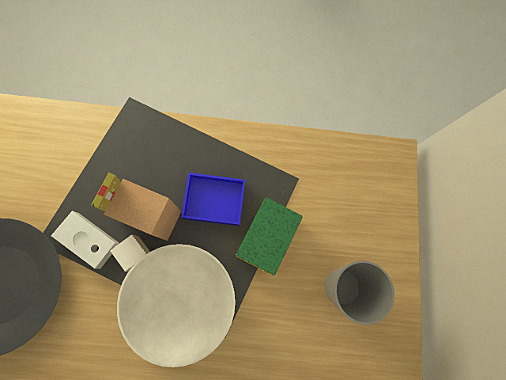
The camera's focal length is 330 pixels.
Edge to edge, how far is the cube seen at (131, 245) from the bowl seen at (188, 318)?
~0.5 cm
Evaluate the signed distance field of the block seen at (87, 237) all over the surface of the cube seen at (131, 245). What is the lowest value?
~0.6 cm
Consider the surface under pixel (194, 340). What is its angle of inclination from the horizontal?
~44°
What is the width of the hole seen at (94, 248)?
~1.2 cm
